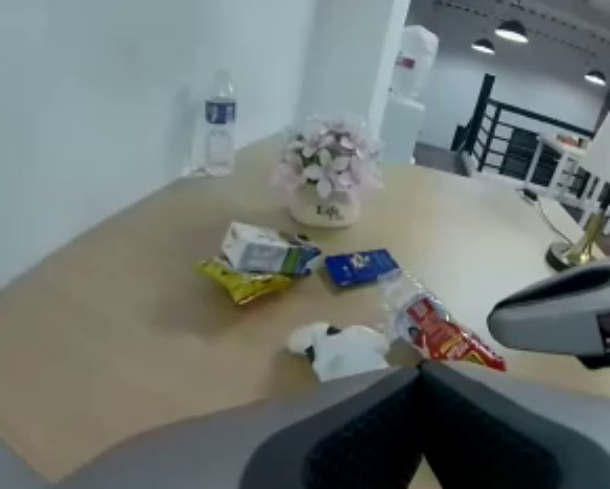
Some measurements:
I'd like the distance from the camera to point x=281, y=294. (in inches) around 16.5 inches
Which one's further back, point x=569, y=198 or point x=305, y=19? point x=569, y=198
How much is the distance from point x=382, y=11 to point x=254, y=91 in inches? around 25.6 inches
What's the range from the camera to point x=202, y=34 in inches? around 22.9 inches
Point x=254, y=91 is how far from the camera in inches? around 33.4 inches
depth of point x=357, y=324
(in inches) around 15.0 inches
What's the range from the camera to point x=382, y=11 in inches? around 39.9 inches
